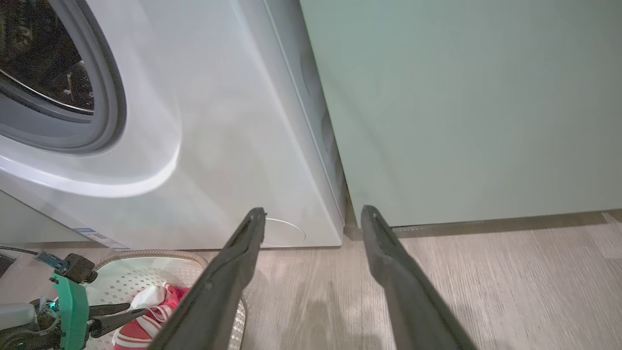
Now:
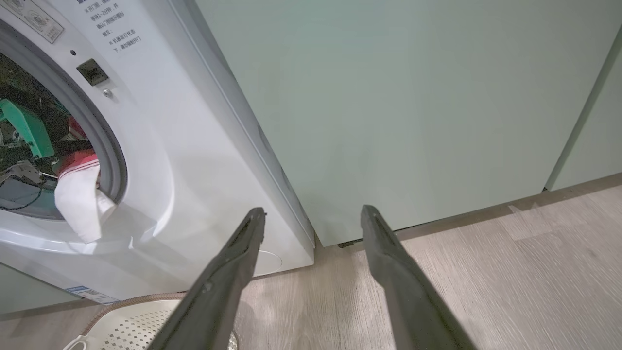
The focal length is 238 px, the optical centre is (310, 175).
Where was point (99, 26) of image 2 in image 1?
out of view
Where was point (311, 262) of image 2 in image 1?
[338, 243]
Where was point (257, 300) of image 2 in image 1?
[271, 274]
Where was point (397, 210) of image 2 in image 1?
[469, 198]
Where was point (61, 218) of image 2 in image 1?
[58, 152]
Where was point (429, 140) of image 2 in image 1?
[561, 100]
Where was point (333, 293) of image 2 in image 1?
[360, 282]
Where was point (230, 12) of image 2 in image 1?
out of view
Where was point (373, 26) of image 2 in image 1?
out of view
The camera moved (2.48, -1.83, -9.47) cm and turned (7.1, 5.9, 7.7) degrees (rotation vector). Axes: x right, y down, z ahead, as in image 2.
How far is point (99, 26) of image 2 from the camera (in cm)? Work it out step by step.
Same point in image 1: out of view, so can't triangulate
Depth ≈ 18.8 cm
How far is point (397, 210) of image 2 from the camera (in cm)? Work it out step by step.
Same point in image 1: (469, 198)
Lens distortion: small
Without the rotation = (469, 198) rotated by (-7.1, -5.9, -7.7) degrees = (441, 207)
Disparity in x = 441 - 397 = 44 px
Pixels from centre = 441 - 310 = 131 px
Depth = (focal length * move right - pixels from centre * move ahead) / disparity = (238 * 2.48 - 131 * (-9.47)) / 44 = (590.24 - (-1240.57)) / 44 = 1830.81 / 44 = 41.6 cm
